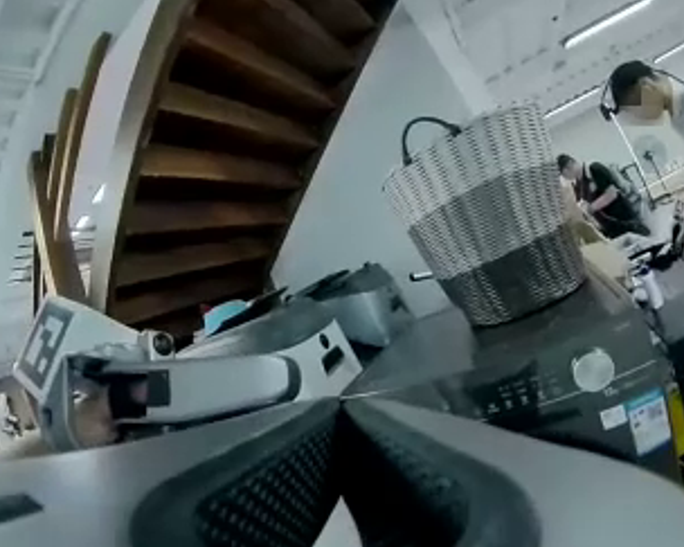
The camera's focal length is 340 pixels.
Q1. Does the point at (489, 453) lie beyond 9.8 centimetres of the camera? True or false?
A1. False.

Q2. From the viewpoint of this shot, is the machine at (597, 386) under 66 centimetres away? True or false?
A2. True.

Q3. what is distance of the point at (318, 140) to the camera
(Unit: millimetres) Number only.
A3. 1974

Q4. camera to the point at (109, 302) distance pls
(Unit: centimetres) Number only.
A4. 135.9

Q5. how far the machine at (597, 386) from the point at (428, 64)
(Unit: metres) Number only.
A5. 1.866

